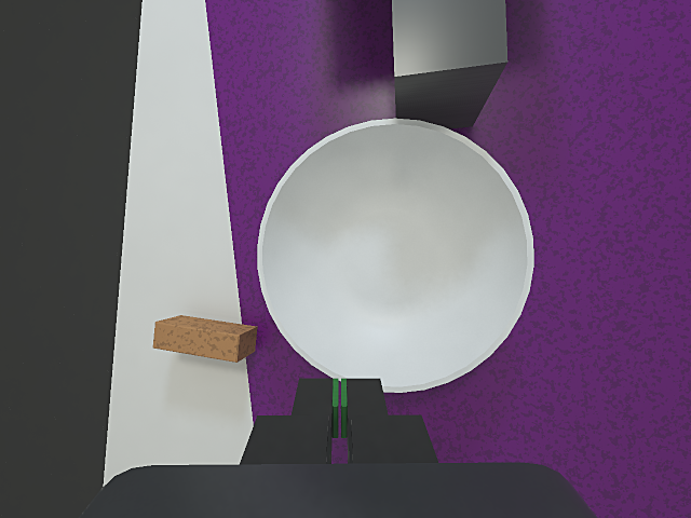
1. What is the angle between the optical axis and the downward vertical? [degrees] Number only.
10
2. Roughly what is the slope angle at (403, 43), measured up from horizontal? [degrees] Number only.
0
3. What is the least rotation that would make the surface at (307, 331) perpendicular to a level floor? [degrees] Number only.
33
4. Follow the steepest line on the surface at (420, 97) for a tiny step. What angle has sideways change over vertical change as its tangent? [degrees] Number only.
0
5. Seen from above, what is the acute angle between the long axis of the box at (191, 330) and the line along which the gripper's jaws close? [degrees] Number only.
6
